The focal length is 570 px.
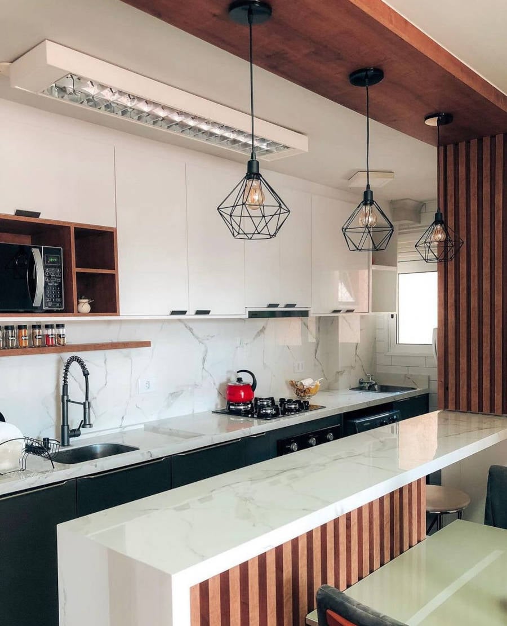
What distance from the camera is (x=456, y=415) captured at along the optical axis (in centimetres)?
295

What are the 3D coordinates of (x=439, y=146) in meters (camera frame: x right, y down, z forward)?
(1.02, -0.92, 3.14)

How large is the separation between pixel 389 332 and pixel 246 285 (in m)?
2.27

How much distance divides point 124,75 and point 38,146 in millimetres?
684

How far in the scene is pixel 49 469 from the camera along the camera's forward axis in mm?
2480

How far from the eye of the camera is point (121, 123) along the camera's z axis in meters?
2.97

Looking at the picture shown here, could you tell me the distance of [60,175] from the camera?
2.81 meters

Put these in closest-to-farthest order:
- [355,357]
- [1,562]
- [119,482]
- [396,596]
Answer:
[396,596], [1,562], [119,482], [355,357]

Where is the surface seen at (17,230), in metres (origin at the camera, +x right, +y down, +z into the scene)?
(-1.16, -0.41, 2.80)

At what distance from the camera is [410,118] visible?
2.70m

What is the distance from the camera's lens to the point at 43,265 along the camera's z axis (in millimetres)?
2641

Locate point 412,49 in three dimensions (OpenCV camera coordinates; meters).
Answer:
(0.56, -0.92, 1.99)

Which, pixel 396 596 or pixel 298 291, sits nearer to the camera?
pixel 396 596

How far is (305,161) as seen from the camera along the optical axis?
3842 millimetres

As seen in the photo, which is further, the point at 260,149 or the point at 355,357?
the point at 355,357

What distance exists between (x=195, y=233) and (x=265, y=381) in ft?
4.95

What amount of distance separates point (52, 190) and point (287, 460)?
1.75m

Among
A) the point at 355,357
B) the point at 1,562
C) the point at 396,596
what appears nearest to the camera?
the point at 396,596

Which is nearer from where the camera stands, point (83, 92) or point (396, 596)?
point (396, 596)

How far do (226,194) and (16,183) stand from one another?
55.7 inches

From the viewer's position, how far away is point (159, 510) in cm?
153

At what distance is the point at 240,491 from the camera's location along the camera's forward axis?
5.53 ft

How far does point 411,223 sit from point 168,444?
3464mm
